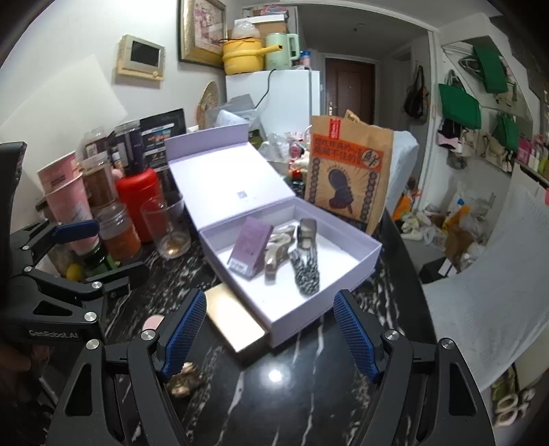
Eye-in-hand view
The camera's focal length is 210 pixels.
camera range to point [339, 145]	34.1 cm
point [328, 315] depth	27.5 cm
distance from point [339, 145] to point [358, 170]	5.6 cm
